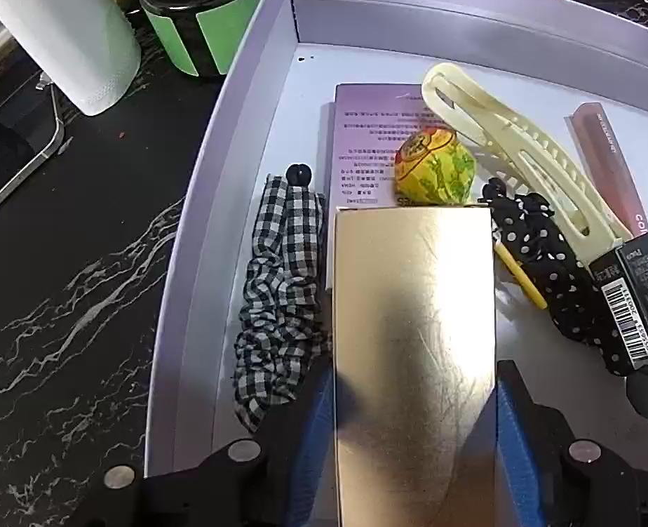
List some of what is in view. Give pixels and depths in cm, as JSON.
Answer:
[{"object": "wrapped lollipop", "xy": [435, 168], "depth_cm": 13.5}, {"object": "open pale lilac box", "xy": [187, 274], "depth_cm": 12.9}, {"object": "checked scrunchie", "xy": [275, 302], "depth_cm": 14.5}, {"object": "gold box", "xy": [415, 379], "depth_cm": 10.7}, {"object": "dark marbled worktop", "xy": [40, 288], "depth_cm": 18.6}]

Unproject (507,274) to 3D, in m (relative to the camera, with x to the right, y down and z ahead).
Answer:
(0.072, 0.005, 0.159)

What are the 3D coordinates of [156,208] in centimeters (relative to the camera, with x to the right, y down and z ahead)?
(-7.8, -2.5, 18.8)

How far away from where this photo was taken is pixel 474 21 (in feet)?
0.515

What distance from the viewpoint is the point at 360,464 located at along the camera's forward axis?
0.344 ft

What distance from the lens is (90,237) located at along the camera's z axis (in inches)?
7.42

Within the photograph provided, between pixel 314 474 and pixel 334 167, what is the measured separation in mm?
111

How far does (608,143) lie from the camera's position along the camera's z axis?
0.516 feet

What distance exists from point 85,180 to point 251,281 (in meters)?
0.120

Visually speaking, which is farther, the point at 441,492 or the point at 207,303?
the point at 207,303

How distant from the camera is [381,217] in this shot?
11.7cm

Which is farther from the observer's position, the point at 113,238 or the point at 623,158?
the point at 113,238

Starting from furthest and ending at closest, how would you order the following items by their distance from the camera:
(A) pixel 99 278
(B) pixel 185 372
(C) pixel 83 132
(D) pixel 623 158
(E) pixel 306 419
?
(C) pixel 83 132
(A) pixel 99 278
(D) pixel 623 158
(B) pixel 185 372
(E) pixel 306 419

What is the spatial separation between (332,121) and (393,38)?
0.164ft

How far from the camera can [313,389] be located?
10.4 centimetres

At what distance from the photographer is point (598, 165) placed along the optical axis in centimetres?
16.1

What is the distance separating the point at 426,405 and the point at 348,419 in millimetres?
21

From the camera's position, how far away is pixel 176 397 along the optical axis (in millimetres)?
126
